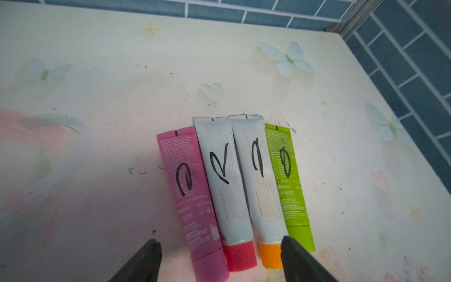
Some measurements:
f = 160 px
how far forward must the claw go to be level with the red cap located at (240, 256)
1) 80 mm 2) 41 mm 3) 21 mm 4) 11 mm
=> 3) 21 mm
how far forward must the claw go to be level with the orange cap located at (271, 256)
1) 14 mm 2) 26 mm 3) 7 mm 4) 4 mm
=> 2) 26 mm
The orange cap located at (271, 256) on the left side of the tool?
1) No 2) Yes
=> 1) No
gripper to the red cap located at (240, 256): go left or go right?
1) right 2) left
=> 1) right
